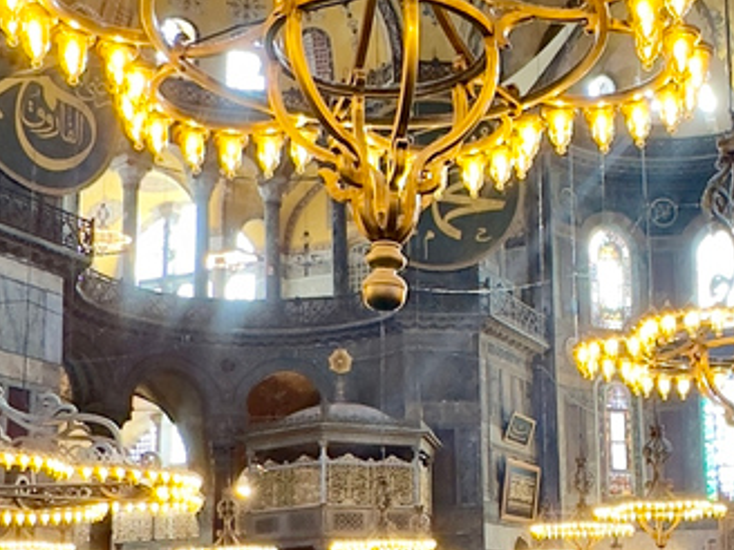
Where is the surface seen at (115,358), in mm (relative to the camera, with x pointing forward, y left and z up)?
(20057, 3850, -1323)

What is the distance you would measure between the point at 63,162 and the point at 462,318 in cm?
863

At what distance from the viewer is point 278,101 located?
5.18 meters

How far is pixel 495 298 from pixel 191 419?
17.9ft

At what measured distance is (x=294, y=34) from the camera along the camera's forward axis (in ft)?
16.1

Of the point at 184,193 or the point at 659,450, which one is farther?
the point at 184,193

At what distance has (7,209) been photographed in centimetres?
1526

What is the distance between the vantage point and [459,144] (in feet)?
17.8

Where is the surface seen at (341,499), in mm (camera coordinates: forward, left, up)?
(18193, 365, -3261)

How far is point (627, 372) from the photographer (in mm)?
9362

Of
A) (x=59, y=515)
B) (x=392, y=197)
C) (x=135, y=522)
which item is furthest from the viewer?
(x=135, y=522)

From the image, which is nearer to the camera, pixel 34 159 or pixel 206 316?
pixel 34 159

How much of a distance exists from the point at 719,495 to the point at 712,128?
6.91m

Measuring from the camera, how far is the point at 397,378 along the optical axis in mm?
19923

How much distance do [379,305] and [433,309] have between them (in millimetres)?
15013

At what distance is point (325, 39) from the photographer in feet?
69.5

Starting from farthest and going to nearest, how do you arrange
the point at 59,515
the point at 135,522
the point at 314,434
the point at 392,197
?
the point at 135,522 > the point at 314,434 > the point at 59,515 > the point at 392,197

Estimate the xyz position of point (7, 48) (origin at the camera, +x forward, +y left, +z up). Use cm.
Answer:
(1307, 348, 221)

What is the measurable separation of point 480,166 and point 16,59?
8.13m

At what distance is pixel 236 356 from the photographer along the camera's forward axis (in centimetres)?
2099

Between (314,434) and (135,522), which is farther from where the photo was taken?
(135,522)

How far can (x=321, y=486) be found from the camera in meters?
18.2

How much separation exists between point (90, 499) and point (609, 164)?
47.3 feet
